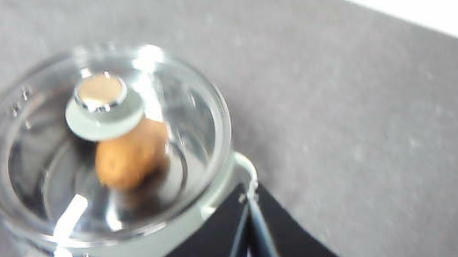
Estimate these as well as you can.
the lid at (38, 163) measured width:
231 mm.
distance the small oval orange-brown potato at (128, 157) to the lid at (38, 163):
101 mm.
